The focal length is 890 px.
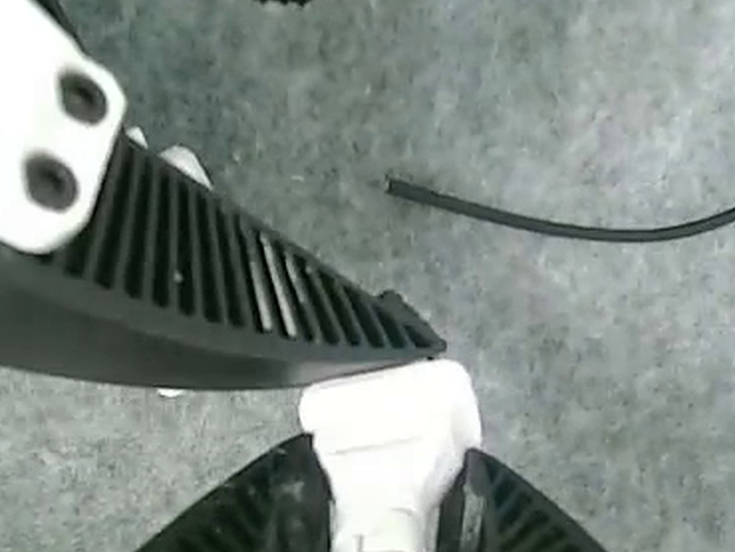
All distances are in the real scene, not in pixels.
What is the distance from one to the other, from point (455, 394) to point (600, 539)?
0.145 m

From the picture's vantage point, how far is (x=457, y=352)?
0.759 ft

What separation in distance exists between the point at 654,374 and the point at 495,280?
0.053 m

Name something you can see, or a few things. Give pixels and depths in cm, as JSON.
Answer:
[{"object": "white plug", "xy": [390, 414], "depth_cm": 12.0}]

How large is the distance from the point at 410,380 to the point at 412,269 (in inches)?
4.19

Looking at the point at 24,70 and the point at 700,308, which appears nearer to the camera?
the point at 24,70

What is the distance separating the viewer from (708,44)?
22.7 cm

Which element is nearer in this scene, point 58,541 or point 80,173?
point 80,173

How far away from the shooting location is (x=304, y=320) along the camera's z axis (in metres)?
0.111

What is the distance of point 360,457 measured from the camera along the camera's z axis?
0.385 ft

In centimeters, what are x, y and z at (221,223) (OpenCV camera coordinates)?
(-1.7, -0.6, 10.7)

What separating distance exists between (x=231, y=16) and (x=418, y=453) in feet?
0.435

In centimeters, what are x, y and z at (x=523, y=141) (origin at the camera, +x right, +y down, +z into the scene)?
(3.9, -3.4, 22.5)

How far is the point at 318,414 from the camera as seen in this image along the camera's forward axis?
12.2cm

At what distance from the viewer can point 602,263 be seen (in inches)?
9.15

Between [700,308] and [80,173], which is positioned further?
[700,308]

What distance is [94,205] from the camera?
9.3cm

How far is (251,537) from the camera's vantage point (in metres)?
0.105
